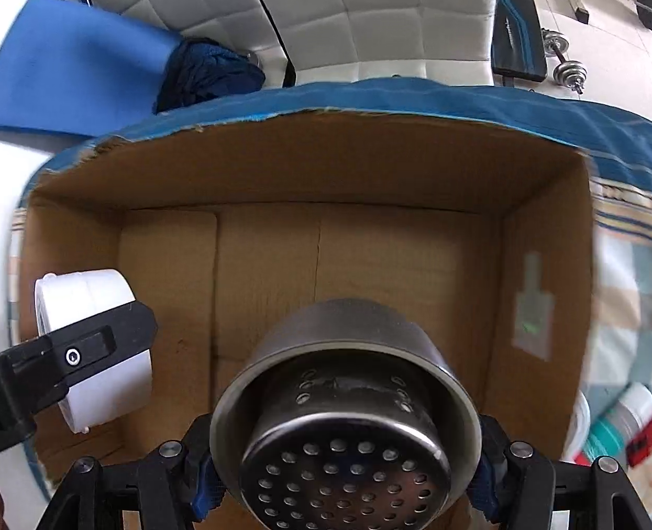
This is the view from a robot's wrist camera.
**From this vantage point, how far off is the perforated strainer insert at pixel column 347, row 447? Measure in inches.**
Looks like 2.4 inches.

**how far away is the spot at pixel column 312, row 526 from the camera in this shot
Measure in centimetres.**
6.7 centimetres from the camera.

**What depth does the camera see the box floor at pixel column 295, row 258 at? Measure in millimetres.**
Estimated at 224 millimetres.

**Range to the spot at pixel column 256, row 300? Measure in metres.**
Maybe 0.230 metres.

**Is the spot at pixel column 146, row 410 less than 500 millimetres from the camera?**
Yep

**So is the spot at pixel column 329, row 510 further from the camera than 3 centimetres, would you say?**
Yep

